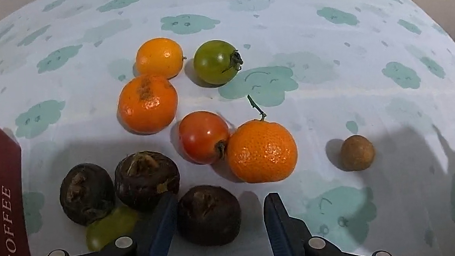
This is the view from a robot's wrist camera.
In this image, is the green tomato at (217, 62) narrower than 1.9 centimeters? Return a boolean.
false
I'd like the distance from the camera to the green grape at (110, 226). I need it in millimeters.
100 millimeters
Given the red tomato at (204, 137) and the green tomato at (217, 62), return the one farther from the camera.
the green tomato
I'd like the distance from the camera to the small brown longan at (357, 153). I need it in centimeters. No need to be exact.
14 centimeters
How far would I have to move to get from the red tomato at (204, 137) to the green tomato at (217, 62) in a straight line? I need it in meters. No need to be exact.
0.06 meters
